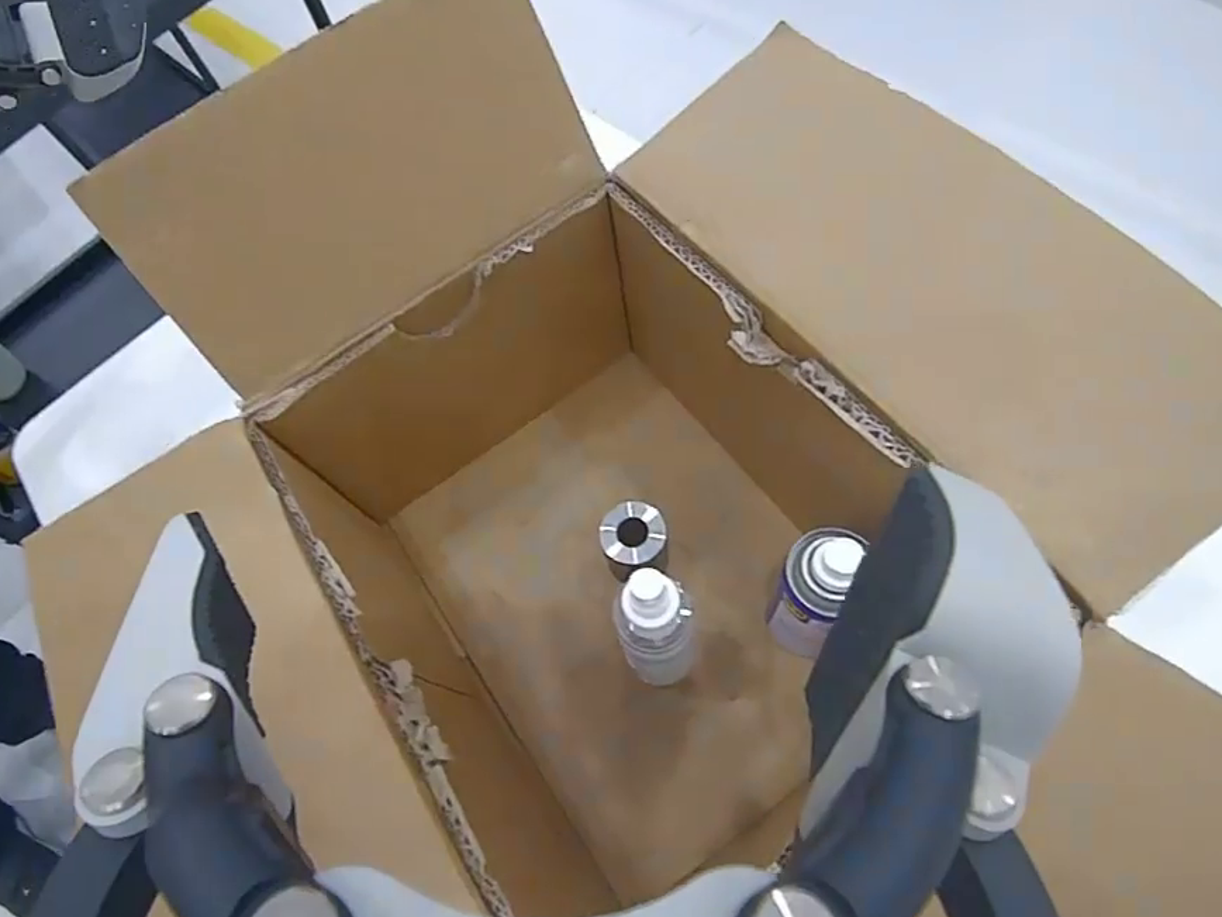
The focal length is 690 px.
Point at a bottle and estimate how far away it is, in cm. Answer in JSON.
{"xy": [655, 623], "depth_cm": 29.8}
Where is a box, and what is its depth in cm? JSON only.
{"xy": [486, 379], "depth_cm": 42.4}
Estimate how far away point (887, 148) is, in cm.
32.2
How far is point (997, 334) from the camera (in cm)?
27.7
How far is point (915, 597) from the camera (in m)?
0.083
